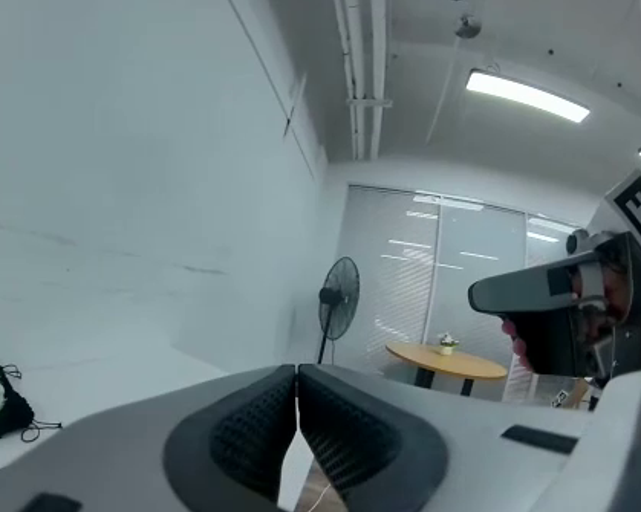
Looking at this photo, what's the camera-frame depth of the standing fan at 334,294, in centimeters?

approximately 219.7cm

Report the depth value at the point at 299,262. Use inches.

approximately 89.2in

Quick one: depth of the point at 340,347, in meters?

approximately 2.477m

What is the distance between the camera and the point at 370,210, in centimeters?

approximately 270.5cm

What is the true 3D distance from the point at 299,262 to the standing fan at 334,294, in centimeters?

approximately 46.6cm

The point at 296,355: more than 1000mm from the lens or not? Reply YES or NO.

YES

